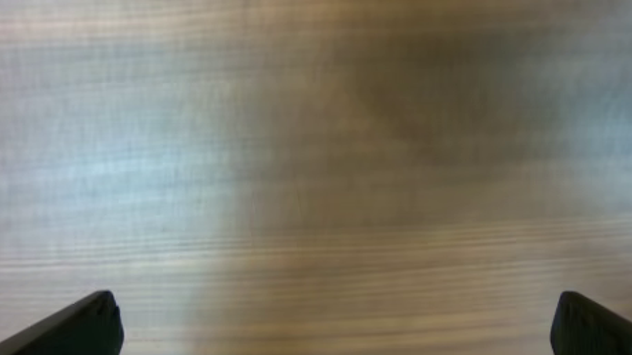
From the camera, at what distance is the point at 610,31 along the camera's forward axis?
203mm

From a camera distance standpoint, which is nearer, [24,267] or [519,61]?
[519,61]

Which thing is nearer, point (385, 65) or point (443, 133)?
point (385, 65)

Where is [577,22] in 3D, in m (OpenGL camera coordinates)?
(0.123, 0.073, -0.200)

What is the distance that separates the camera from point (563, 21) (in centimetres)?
20.0

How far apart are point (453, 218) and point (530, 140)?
0.217 feet

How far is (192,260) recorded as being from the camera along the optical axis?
28.4 centimetres

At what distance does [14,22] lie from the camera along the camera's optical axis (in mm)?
191

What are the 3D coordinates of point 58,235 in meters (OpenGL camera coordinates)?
(-0.147, -0.033, -0.265)

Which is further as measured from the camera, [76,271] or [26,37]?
[76,271]

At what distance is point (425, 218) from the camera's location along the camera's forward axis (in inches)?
10.73

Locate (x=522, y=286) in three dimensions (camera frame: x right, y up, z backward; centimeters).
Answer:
(14.9, -7.9, -31.8)

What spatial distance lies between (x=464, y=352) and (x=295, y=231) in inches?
7.79

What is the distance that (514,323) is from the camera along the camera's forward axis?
346 mm

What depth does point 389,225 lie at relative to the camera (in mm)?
274

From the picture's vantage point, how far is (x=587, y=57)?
8.31 inches

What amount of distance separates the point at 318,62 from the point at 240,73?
0.036m

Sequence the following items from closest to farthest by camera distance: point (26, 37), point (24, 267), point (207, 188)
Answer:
point (26, 37) < point (207, 188) < point (24, 267)

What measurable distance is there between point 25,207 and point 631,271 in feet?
1.302

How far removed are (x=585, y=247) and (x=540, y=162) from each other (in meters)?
0.092

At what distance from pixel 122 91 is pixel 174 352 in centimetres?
21.3

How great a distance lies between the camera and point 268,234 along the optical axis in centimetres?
27.3

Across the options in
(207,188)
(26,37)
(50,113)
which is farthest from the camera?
(207,188)
